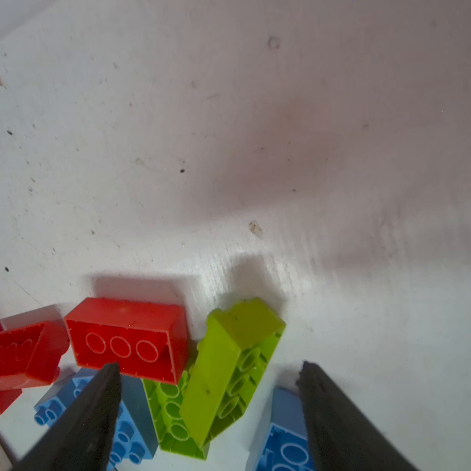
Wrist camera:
Question: Distance of the blue lego near [279, 451] from the lens (inches)? Roughly is fine. Reply in plain English.
Answer: The picture puts the blue lego near [279, 451] at a depth of 6 inches.

Question: Estimate depth: the red lego near [135, 334]. Measure in inches. Roughly is fine. Reply in plain English.
Answer: From the viewpoint of this photo, the red lego near [135, 334] is 6 inches away.

Question: Estimate the actual length of the red lego near [135, 334]. Measure in inches. Roughly is fine. Reply in plain English.
Answer: Measured along its longest side, the red lego near [135, 334] is about 3 inches.

